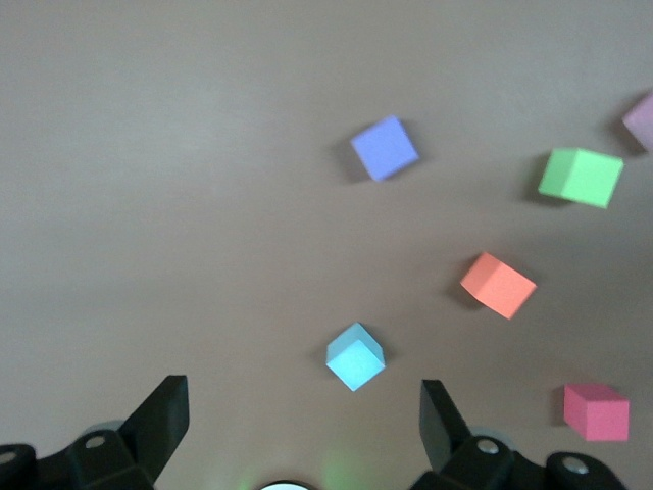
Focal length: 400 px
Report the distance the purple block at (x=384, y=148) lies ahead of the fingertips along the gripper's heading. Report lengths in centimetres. 33.9
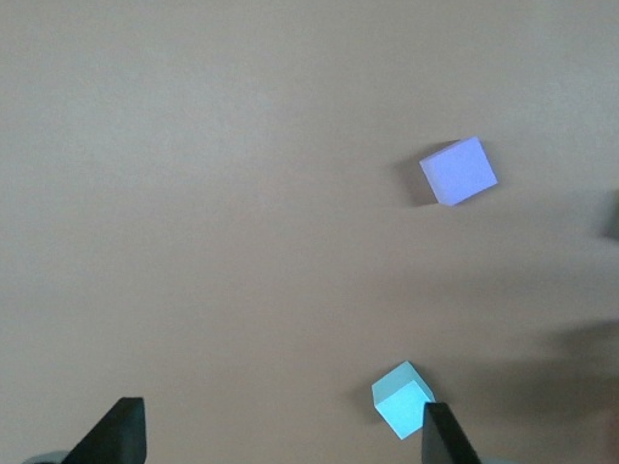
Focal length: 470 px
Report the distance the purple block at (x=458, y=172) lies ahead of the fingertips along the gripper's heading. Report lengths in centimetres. 38.4
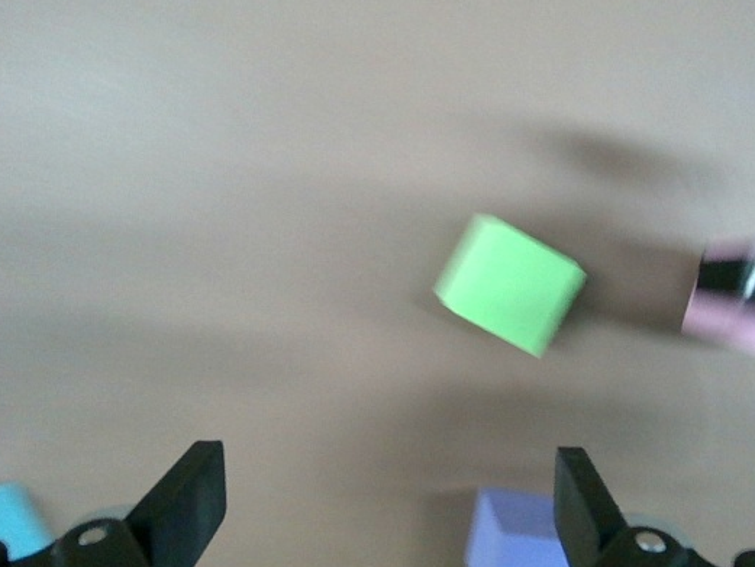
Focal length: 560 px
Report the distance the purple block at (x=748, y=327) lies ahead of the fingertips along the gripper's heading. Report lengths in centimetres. 16.1
